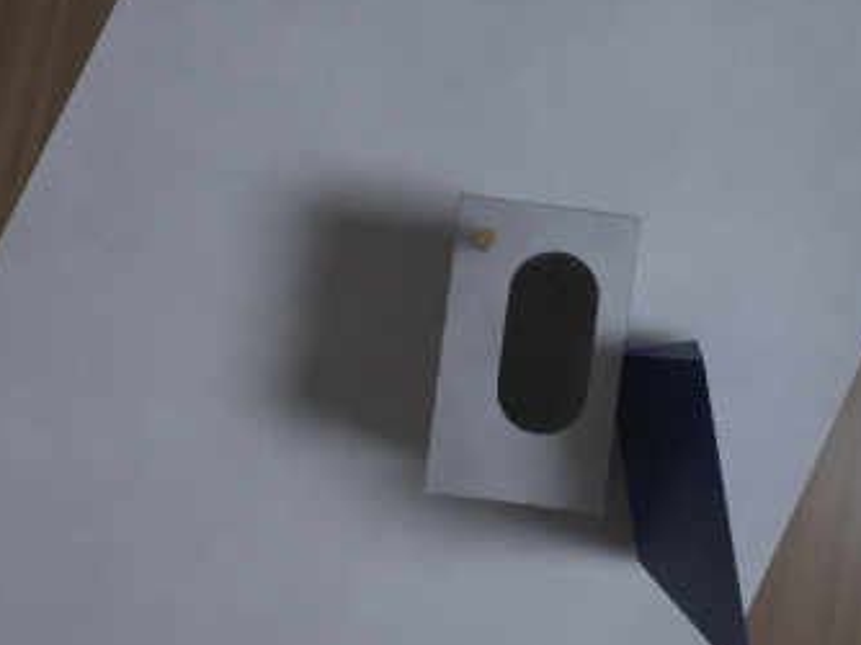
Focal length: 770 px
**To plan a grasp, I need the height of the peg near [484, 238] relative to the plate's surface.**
roughly 0.7 centimeters

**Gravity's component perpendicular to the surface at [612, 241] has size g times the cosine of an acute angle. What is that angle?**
roughly 0°

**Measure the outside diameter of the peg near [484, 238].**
roughly 0.7 centimeters

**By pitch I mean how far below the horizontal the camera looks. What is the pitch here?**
roughly 88°

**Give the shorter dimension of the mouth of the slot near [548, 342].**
roughly 2.9 centimeters

